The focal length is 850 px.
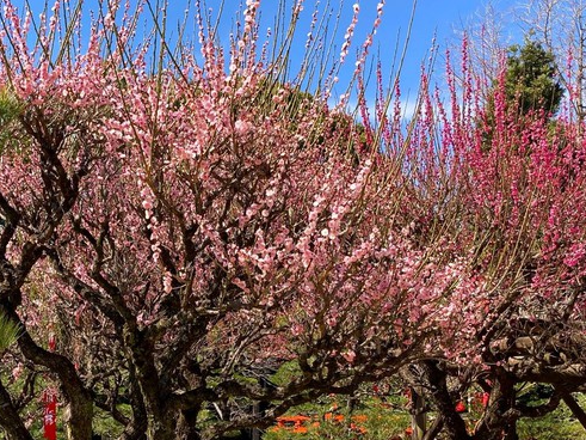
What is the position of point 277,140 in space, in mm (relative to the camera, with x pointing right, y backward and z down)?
(-106, -5619, -524)

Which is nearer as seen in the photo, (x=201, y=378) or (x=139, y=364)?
(x=139, y=364)

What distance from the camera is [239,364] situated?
941 centimetres

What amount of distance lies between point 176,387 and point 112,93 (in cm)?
224

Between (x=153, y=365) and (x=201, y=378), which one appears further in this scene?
(x=201, y=378)

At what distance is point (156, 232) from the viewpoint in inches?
223

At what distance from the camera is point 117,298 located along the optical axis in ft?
18.2

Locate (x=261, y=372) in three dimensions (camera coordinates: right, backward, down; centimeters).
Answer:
(-49, -1328, 236)

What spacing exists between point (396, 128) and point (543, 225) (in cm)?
201

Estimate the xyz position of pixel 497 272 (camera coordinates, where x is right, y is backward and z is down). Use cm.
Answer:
(175, -767, 45)

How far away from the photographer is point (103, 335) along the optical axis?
302 inches

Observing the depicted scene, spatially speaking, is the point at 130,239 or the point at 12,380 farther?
the point at 12,380

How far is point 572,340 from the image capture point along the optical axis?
890 cm

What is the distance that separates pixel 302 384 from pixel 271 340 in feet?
6.82

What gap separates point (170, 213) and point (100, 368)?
3549 mm

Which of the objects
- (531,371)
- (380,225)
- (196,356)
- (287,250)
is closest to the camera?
(287,250)

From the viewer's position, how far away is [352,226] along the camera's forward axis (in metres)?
5.98

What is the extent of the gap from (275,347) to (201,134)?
11.8ft

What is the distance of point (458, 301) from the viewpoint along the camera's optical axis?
623 centimetres

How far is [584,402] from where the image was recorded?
64.8ft

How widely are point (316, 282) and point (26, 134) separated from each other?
7.25ft

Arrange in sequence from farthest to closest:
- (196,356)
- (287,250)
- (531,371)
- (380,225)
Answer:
(531,371)
(196,356)
(380,225)
(287,250)

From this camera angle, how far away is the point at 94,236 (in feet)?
21.4
